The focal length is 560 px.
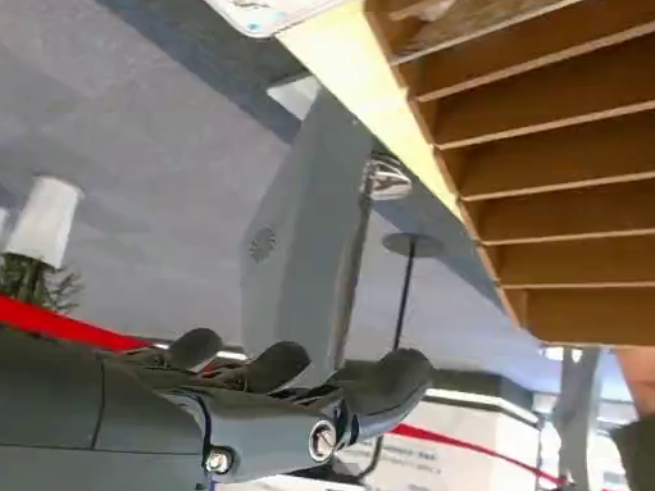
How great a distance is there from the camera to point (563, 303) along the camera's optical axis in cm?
26.6

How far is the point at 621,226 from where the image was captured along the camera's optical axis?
0.700ft

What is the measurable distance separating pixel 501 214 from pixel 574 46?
0.278ft

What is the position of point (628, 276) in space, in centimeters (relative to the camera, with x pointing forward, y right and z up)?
(22.8, 11.6, -1.2)

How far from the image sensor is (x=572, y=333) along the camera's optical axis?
0.850 feet

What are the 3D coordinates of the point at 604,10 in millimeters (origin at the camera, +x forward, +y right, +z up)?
(171, 81, 69)

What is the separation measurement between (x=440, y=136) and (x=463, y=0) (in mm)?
58

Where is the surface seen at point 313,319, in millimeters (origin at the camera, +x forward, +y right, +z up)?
(1354, -38, -180)

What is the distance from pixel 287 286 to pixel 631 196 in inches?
43.79

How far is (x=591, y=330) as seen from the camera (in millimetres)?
255

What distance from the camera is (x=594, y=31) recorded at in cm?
17.1

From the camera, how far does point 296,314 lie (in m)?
1.318

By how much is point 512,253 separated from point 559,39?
106 mm

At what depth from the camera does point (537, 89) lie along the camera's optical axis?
0.200m

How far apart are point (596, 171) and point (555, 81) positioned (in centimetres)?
3.4

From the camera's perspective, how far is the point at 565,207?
0.229 m

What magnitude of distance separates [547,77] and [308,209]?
3.875 ft

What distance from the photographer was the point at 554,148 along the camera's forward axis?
215 mm
